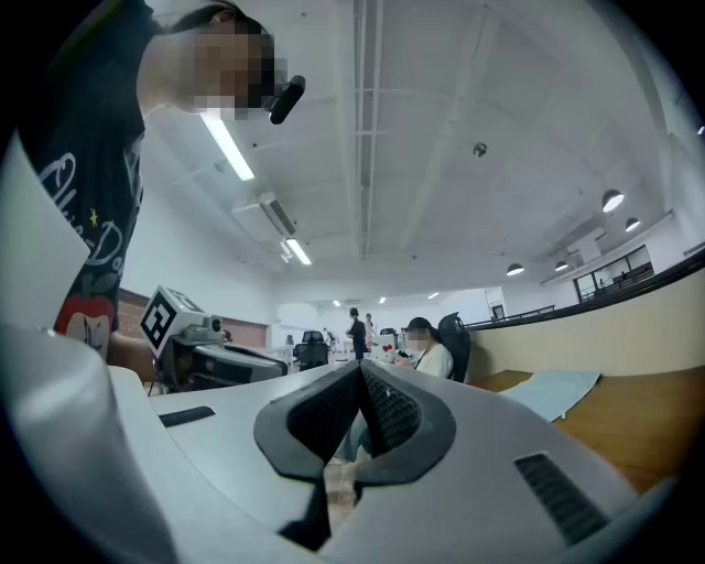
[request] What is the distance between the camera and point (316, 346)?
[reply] 231.8 cm from the camera.
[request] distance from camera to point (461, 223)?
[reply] Close to 342.3 cm.
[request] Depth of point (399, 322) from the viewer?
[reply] Around 454.3 cm.
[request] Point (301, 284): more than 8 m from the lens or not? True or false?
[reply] False
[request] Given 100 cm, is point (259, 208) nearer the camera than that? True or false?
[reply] False
